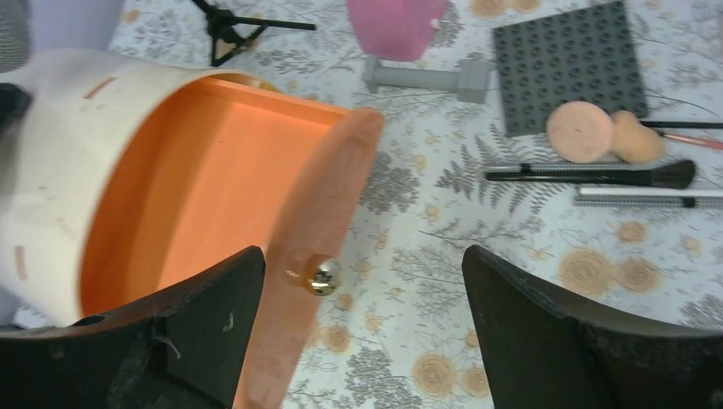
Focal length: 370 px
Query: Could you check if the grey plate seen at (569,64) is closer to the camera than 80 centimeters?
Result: Yes.
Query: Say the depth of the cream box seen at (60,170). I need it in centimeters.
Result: 20.5 centimeters.
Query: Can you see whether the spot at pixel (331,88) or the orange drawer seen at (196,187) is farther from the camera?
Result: The spot at pixel (331,88).
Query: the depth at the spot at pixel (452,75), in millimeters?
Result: 392 millimeters.
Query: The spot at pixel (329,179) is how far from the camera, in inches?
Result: 7.8 inches.
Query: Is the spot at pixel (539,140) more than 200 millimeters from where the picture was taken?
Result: Yes.
